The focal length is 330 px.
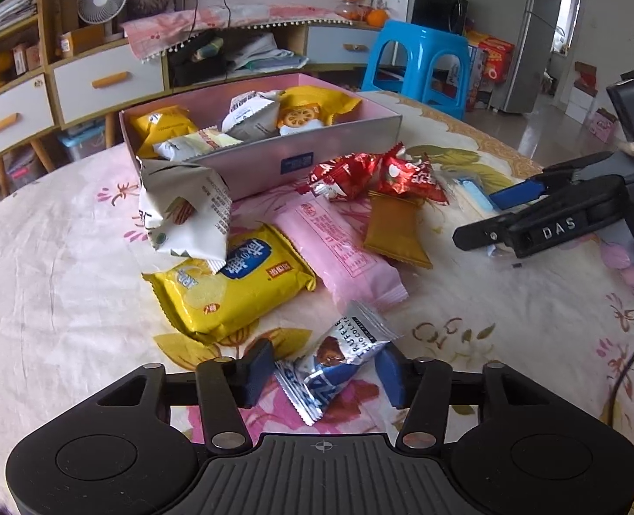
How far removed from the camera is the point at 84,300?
17.6 centimetres

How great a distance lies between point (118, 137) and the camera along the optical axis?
96.1 cm

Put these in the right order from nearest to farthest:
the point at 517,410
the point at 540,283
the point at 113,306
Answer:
the point at 517,410
the point at 113,306
the point at 540,283

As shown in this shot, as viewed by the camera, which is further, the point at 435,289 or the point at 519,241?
the point at 435,289

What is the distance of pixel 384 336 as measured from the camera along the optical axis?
0.14 m

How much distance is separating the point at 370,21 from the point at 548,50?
146.1 cm

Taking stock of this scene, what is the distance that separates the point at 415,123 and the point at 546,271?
0.29m

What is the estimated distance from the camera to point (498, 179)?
328mm

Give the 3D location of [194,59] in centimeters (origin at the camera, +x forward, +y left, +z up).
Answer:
(87.4, 40.8, 65.4)

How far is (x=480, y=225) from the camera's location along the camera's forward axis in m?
0.20

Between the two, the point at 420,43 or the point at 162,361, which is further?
the point at 420,43

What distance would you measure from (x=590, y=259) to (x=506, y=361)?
0.19 meters

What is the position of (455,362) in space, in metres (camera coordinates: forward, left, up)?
(0.161, -0.076, -0.057)

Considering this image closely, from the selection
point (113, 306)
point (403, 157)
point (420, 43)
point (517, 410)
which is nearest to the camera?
point (517, 410)

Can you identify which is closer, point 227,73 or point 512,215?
point 512,215

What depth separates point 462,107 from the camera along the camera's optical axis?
3.760ft

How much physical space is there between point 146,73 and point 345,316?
3.525 ft

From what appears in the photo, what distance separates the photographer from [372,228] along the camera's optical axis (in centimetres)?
20.3

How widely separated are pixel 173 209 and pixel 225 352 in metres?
0.08

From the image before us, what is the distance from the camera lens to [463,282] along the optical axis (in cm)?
20.3

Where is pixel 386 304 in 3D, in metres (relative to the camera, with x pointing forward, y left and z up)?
(0.179, -0.039, -0.027)

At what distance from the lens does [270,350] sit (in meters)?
0.13

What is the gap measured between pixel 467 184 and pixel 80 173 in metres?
0.40
